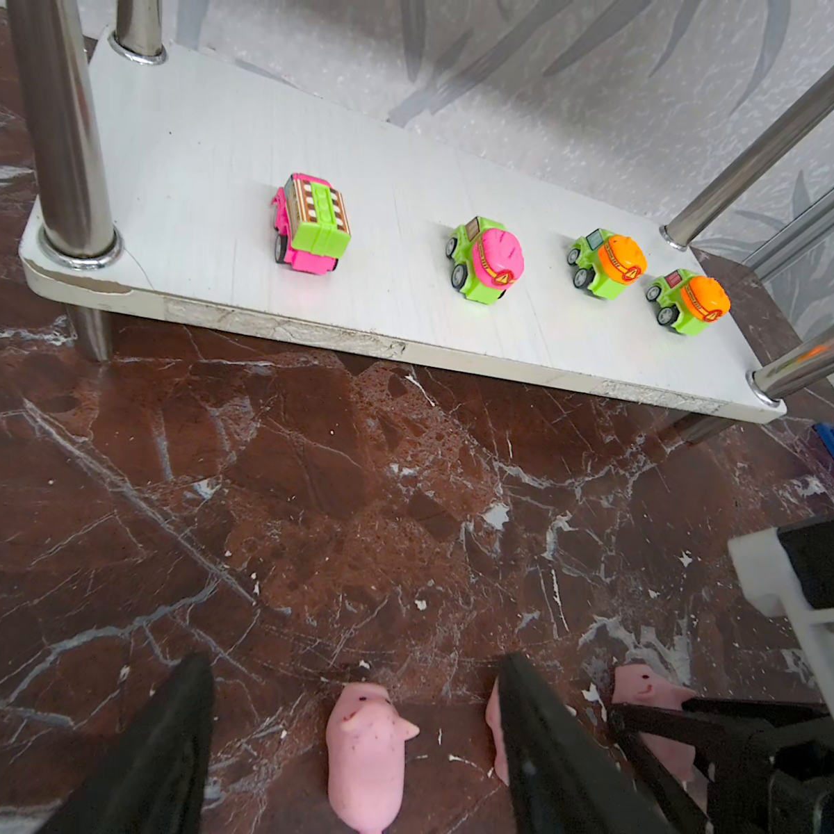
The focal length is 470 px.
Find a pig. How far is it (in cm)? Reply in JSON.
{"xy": [371, 734], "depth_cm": 18.3}
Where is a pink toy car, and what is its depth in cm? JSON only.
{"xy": [311, 206], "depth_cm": 21.1}
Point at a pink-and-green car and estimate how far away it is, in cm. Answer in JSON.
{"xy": [482, 250], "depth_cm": 25.7}
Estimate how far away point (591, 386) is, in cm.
29.5
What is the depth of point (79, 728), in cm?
17.3
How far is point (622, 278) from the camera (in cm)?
30.9
